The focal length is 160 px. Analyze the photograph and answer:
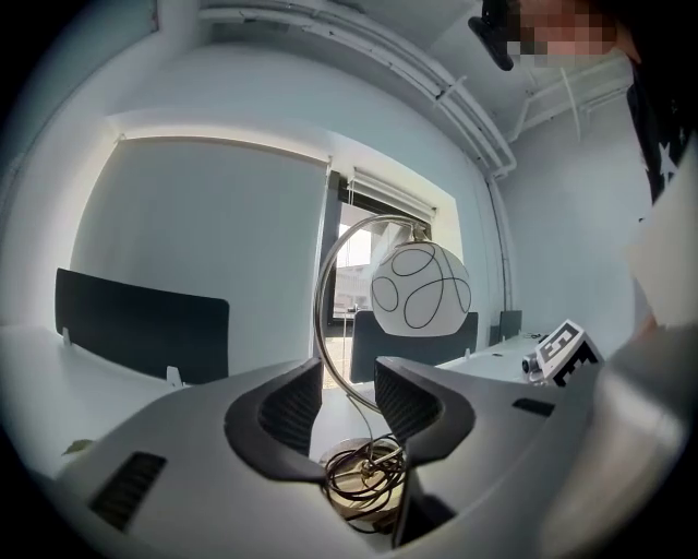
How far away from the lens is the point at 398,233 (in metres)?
1.082

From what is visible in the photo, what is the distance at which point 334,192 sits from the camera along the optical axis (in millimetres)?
816

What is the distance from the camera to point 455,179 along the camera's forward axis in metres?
1.025

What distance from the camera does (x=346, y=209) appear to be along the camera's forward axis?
91.3 centimetres

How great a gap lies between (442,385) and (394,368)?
3.1 cm

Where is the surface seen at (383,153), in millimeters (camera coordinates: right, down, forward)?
(166, -622, 683)

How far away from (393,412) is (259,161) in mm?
877

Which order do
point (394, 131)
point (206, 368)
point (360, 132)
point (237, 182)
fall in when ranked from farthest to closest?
point (394, 131)
point (360, 132)
point (237, 182)
point (206, 368)

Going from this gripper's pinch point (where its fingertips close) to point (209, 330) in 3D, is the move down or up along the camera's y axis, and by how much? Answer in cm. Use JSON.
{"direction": "down", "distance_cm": 6.9}

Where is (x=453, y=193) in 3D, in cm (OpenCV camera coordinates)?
(71.9, -59.8, 95.6)

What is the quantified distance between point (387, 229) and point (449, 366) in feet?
2.800

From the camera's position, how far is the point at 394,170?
79.1 centimetres

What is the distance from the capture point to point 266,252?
561 millimetres

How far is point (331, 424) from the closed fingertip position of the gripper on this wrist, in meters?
0.317

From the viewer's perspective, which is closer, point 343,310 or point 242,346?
point 242,346

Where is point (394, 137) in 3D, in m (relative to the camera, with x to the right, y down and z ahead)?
(0.257, -0.822, 0.753)

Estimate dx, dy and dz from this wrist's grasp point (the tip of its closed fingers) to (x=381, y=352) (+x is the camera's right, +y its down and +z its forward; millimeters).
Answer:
(93, 178, 387)

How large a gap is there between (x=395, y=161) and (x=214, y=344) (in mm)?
1031

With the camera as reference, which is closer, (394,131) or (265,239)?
(265,239)

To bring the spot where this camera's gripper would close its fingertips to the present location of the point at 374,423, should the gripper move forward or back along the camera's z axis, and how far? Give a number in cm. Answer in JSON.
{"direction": "forward", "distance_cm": 18.7}

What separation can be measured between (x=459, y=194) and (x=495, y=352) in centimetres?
110.9

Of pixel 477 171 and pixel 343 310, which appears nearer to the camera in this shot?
pixel 343 310

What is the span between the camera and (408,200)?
3.199 feet

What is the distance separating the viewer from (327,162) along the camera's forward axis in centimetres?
71.8

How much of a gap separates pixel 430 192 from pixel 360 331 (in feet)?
3.207

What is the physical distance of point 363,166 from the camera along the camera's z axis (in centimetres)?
78.2

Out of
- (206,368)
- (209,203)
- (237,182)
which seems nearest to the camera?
(206,368)
